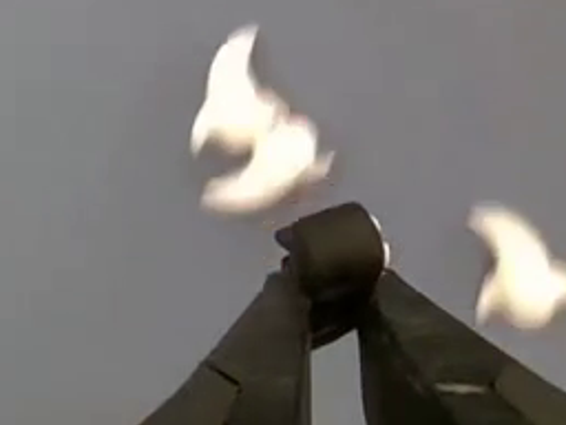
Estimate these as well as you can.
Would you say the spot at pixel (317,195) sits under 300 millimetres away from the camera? yes
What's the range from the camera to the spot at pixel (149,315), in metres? 0.203 metres
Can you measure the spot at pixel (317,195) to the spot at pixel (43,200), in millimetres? 77 millimetres
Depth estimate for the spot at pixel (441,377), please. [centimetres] 7.3 centimetres
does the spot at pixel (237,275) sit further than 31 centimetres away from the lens no
